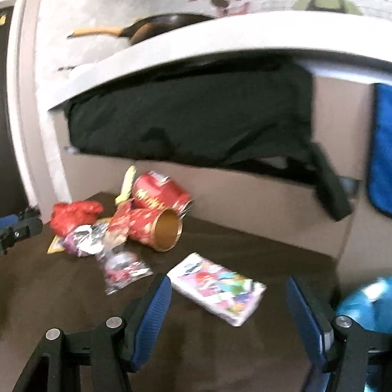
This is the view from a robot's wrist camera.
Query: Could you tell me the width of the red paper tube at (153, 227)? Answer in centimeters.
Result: 5.9 centimeters
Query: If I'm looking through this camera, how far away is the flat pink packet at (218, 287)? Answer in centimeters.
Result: 24.6 centimeters
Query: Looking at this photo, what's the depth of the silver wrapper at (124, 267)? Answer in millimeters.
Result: 284 millimeters
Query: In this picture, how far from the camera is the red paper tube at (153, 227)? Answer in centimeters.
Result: 30.4 centimeters
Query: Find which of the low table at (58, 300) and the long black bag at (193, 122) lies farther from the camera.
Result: the long black bag
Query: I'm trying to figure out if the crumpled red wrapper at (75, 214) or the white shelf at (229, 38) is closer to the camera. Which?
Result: the white shelf
